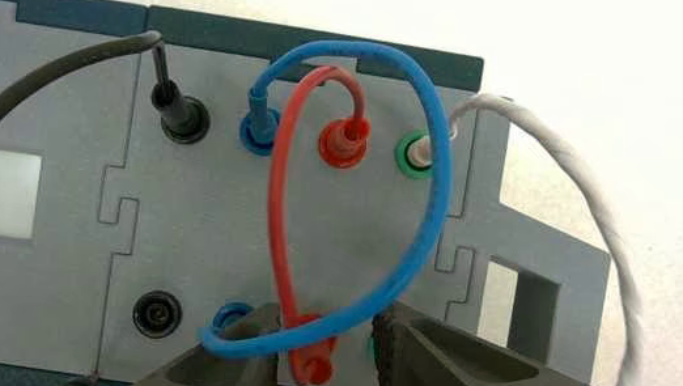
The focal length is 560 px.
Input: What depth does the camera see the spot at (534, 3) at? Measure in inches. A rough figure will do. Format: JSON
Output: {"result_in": 10}
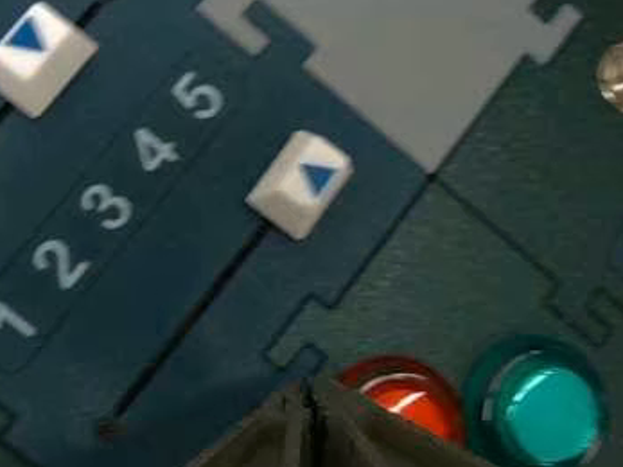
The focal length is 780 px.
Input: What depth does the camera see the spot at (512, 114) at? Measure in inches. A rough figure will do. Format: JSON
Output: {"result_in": 7}
